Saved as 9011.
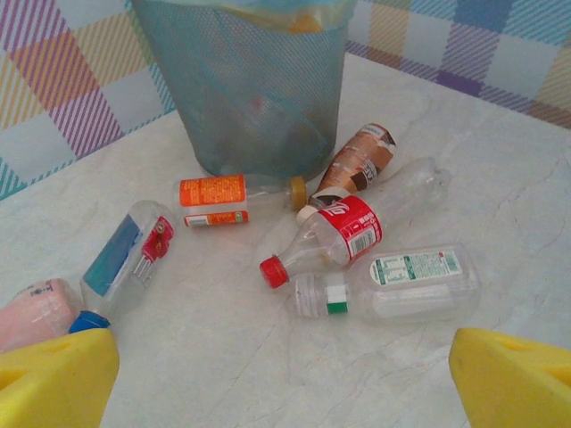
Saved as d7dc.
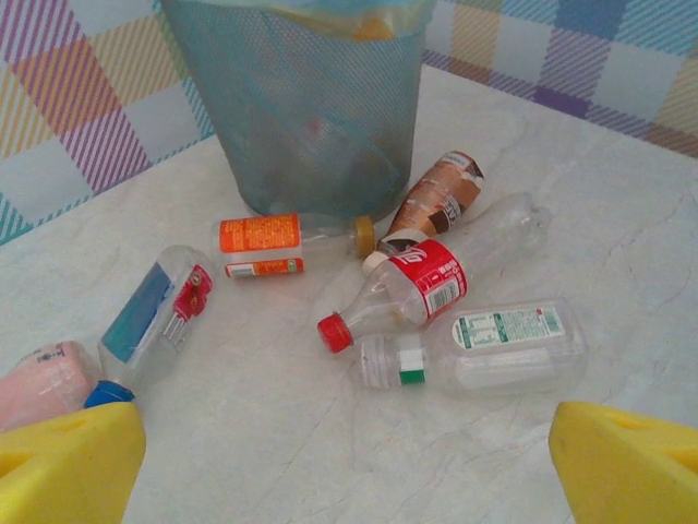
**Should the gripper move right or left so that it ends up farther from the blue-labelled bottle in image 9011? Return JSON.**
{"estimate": "right"}

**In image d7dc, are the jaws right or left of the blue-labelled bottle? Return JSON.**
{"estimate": "right"}

